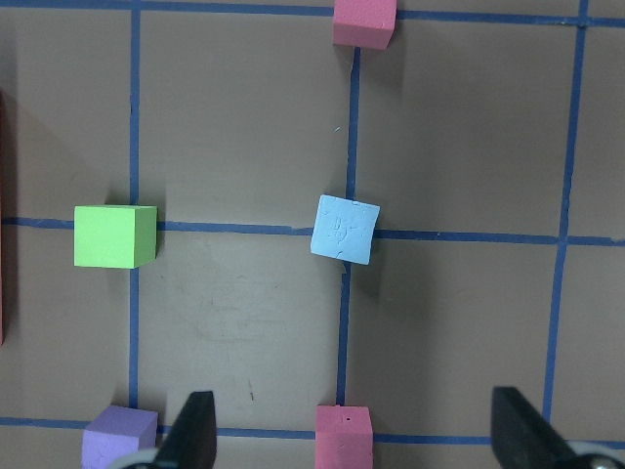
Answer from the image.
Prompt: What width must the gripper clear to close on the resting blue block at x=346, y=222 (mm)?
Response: About 60 millimetres

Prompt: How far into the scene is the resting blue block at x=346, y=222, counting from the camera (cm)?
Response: About 45.5 centimetres

